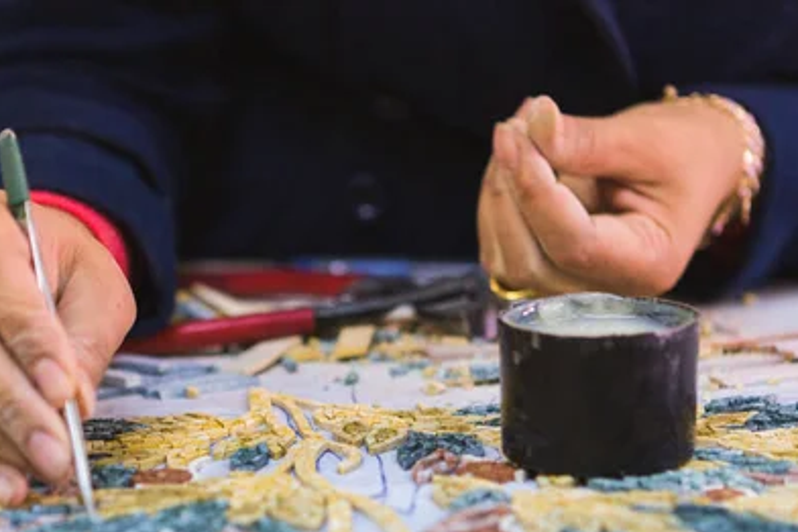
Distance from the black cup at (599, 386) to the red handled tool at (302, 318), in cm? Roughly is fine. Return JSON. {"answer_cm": 27}
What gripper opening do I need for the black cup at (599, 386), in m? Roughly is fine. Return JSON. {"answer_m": 0.07}
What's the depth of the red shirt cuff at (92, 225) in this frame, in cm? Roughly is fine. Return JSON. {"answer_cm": 89}
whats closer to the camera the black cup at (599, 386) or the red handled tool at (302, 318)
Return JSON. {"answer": "black cup"}
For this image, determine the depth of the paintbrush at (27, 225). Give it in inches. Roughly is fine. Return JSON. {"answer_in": 30}
